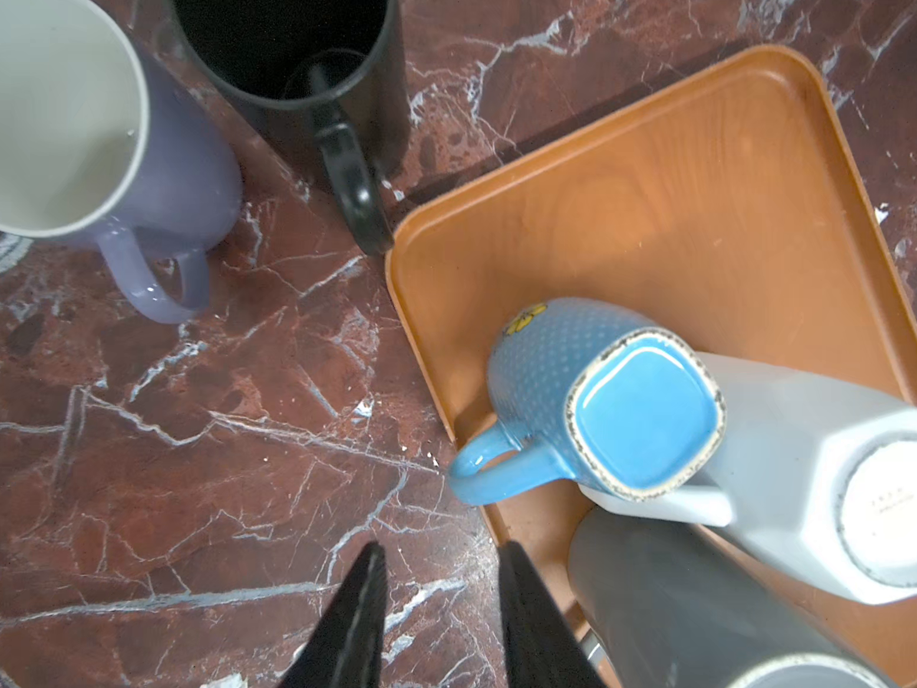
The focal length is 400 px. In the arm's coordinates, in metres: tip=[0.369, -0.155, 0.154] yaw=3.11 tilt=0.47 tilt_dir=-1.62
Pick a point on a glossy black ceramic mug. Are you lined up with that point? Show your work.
Glossy black ceramic mug: at (278, 42)
Spot straight below the gripper: (436, 431)
Error right in the picture ≈ -0.079 m
Error up in the picture ≈ 0.191 m
Picture right, in the arm's axes = (cos(yaw), sin(yaw)) = (cos(3.11), sin(3.11)) = (-1.000, 0.032)
Picture up, in the arm's axes = (-sin(yaw), cos(yaw)) = (-0.032, -1.000)
Move = error right × picture right + error up × picture up = -0.079 × (-1.000, 0.032) + 0.191 × (-0.032, -1.000) = (0.073, -0.194) m
Goal = tip + move = (0.369, -0.155) + (0.073, -0.194) = (0.442, -0.349) m
Length of the move = √(0.073² + (-0.194)²) = 0.207 m
Lined up (within 0.02 m)? 0.207 ≥ 0.02, so no
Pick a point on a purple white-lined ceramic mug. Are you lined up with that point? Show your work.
Purple white-lined ceramic mug: at (185, 171)
Spot straight below the gripper: (436, 431)
Error right in the picture ≈ -0.108 m
Error up in the picture ≈ 0.119 m
Picture right, in the arm's axes = (cos(yaw), sin(yaw)) = (cos(3.11), sin(3.11)) = (-1.000, 0.032)
Picture up, in the arm's axes = (-sin(yaw), cos(yaw)) = (-0.032, -1.000)
Move = error right × picture right + error up × picture up = -0.108 × (-1.000, 0.032) + 0.119 × (-0.032, -1.000) = (0.104, -0.122) m
Goal = tip + move = (0.369, -0.155) + (0.104, -0.122) = (0.473, -0.277) m
Length of the move = √(0.104² + (-0.122)²) = 0.160 m
Lined up (within 0.02 m)? 0.160 ≥ 0.02, so no
